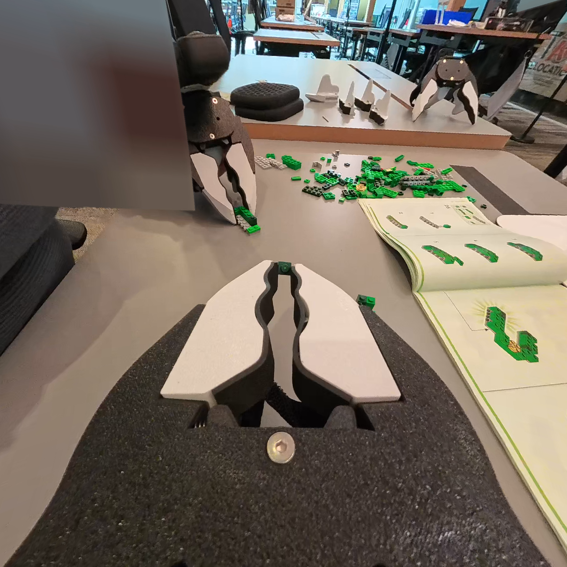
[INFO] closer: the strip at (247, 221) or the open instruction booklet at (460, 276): the open instruction booklet
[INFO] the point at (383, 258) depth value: 288 millimeters
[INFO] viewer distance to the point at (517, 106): 3851 millimeters
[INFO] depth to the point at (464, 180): 440 millimeters
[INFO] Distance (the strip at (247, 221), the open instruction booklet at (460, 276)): 252 millimeters
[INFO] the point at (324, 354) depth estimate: 75 millimeters
